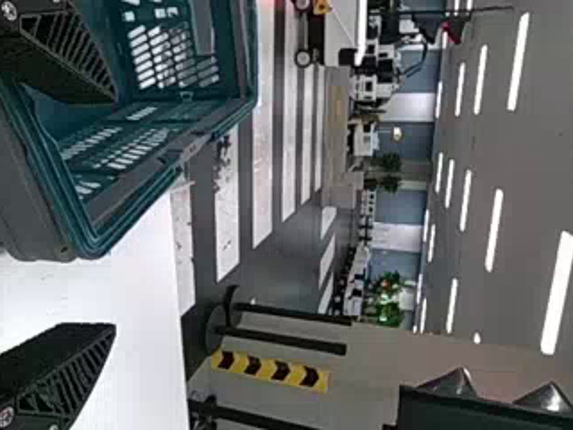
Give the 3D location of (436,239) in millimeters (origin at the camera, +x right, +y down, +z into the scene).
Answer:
(4238, 688, 11351)

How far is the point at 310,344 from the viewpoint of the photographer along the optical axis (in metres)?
2.386

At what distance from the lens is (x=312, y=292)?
6.618 m

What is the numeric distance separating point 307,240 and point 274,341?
3.339 meters

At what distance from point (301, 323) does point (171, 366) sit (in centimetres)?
263.2

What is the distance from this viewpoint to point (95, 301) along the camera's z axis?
427mm

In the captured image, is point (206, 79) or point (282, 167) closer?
point (206, 79)

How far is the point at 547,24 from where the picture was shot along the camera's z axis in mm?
4648

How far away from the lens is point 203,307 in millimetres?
2452

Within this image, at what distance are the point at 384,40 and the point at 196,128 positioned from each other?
9.795 meters

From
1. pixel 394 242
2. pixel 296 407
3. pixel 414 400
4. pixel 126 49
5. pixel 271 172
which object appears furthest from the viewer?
pixel 394 242

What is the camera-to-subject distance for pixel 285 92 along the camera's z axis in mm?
3910

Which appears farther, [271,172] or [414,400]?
[271,172]

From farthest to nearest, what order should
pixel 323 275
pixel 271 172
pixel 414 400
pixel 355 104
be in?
pixel 355 104
pixel 323 275
pixel 271 172
pixel 414 400

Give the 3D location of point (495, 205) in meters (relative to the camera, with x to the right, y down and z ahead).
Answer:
(3.092, -0.148, 5.963)

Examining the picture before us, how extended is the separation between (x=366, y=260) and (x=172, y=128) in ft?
39.820

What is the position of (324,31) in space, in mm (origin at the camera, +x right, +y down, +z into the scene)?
(390, -1892, 4004)

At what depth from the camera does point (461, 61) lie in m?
9.764

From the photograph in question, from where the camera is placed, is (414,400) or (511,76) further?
(511,76)

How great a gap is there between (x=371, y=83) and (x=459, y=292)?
4.754 meters

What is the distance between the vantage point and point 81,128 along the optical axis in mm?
384

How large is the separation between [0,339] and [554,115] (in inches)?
200.66

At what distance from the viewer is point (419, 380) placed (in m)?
2.491
